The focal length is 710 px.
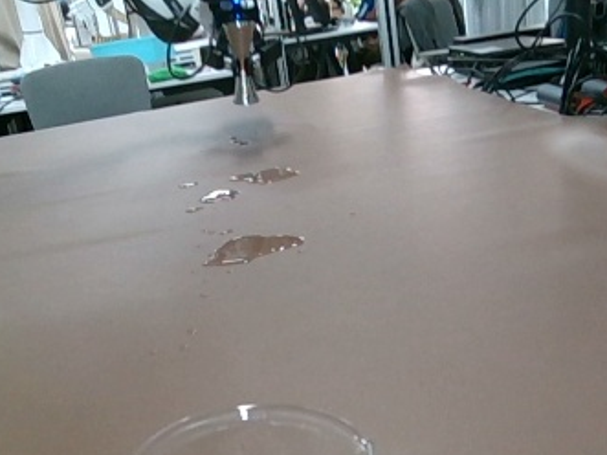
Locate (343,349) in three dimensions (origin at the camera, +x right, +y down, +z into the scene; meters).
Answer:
(0.025, 0.075, 0.434)

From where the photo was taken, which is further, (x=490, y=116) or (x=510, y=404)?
(x=490, y=116)

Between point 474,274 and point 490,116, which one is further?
point 490,116

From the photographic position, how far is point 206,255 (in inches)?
25.50

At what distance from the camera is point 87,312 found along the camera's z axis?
55.7 cm

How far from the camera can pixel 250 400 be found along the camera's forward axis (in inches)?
15.47

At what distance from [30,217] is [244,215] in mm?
320

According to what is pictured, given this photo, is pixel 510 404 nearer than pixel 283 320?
Yes

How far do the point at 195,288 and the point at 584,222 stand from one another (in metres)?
0.32

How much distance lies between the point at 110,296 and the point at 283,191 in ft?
0.96

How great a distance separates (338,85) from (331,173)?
853 mm

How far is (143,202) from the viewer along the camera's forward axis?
0.88 metres

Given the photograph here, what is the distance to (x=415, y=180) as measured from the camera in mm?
780

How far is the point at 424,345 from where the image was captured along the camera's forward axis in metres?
0.42

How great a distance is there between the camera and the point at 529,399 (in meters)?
0.35

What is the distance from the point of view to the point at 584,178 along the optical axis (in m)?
0.69

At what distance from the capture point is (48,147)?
1473 mm

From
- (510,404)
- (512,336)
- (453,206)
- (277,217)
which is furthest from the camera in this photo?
(277,217)

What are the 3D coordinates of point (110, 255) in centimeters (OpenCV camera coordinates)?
(-18.8, 2.8, 69.3)

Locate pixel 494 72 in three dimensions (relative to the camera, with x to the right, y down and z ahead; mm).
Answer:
(356, -288, 1344)

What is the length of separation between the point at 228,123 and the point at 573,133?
706 millimetres

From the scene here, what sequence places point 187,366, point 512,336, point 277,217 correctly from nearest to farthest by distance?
point 512,336 → point 187,366 → point 277,217

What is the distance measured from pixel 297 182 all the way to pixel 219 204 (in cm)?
10.1
